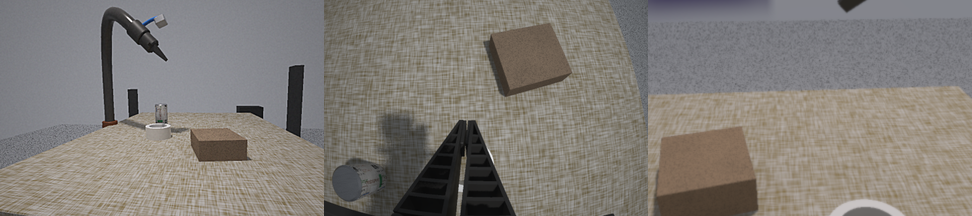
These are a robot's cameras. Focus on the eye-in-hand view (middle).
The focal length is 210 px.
I need the distance between the fingertips and the can seen at (358, 180).
Answer: around 10.9 inches
Is the box seen at (528, 58) positioned less than 5 inches from the arm's fingertips?
Answer: no
